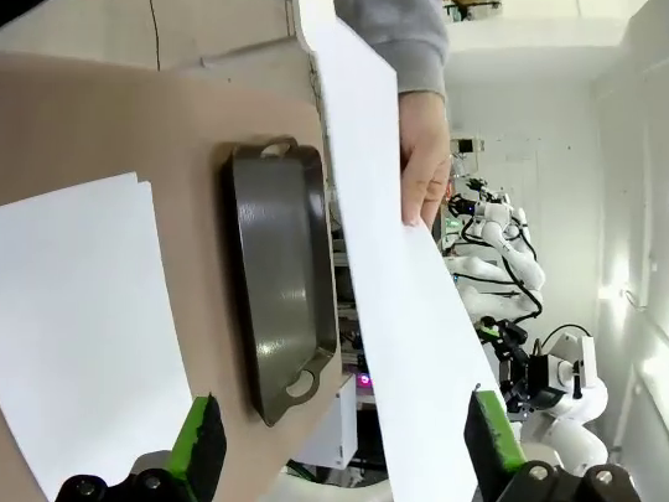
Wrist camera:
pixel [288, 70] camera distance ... 272.5cm
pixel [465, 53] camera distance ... 387.3cm
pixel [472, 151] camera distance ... 443.6cm
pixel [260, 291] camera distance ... 62.1cm
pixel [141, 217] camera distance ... 41.3cm
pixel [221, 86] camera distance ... 53.9cm
